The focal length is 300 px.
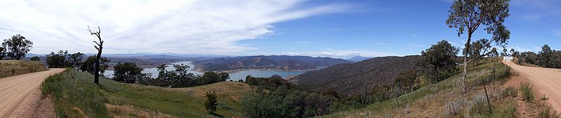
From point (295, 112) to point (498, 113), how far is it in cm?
4455

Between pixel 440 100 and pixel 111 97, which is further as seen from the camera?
pixel 111 97

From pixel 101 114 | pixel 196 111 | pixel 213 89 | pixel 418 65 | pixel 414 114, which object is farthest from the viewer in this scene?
pixel 213 89

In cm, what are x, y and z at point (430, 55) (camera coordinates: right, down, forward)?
(2802, -65, 5681)

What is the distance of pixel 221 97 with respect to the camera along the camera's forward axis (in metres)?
70.9

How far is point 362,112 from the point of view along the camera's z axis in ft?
65.8

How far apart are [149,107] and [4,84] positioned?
8692mm

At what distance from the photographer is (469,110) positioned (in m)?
11.6

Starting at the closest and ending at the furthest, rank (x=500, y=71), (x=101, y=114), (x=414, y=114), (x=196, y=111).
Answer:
(x=101, y=114)
(x=414, y=114)
(x=500, y=71)
(x=196, y=111)

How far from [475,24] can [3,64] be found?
39060 mm

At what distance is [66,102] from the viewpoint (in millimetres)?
11820

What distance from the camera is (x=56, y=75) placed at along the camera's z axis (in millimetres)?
23656

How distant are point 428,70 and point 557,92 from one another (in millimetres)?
49746

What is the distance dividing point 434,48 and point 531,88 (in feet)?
154

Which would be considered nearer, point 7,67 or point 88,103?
point 88,103

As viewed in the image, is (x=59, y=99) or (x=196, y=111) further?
(x=196, y=111)

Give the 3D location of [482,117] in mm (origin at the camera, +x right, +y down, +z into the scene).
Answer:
(7209, 2099, 10867)

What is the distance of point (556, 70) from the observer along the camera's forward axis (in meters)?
25.0

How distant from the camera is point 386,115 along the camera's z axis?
16.0m

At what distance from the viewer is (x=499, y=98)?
12836mm

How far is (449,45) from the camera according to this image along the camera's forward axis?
57.3 meters

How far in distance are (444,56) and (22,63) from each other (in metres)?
63.2

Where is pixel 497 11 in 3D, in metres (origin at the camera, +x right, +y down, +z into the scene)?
(11.06, -2.43, 15.54)
